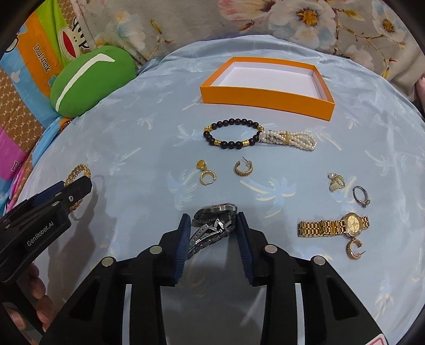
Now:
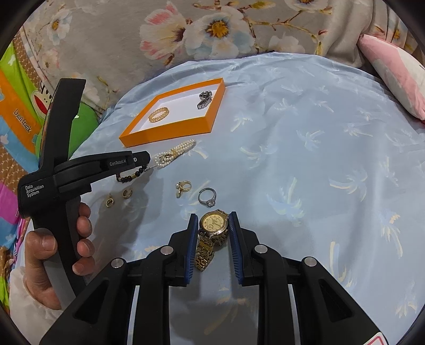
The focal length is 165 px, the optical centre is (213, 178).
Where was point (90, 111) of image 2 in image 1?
[129, 59]
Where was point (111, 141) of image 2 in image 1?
[167, 91]
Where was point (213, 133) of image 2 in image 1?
[332, 123]
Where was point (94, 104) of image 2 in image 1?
[135, 52]
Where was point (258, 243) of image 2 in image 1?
on the gripper
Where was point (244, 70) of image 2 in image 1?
[331, 68]
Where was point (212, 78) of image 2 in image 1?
[304, 62]
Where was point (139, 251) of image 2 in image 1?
hidden
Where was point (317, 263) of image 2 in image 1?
on the gripper
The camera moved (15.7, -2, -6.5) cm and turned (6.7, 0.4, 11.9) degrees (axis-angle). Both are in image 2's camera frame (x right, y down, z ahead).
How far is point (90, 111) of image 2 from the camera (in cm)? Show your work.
In image 1: (129, 59)
Lens distortion: too large to triangulate
Estimated depth ~ 54.4 cm
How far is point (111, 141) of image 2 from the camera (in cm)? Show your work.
In image 1: (167, 91)
Lens distortion: too large to triangulate
Estimated depth ~ 40.1 cm
